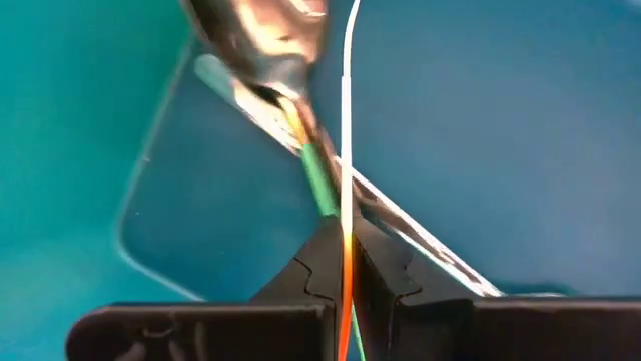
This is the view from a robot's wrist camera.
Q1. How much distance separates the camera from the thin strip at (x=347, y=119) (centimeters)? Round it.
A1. 11 cm.

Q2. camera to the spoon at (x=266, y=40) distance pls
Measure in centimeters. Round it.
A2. 10 cm.

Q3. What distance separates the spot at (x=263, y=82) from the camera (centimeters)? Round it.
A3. 10 cm.

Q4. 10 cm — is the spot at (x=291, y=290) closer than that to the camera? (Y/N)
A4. Y.

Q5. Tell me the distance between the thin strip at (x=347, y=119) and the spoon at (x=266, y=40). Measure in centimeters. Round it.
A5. 4 cm.

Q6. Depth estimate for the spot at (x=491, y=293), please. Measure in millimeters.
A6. 116 mm.

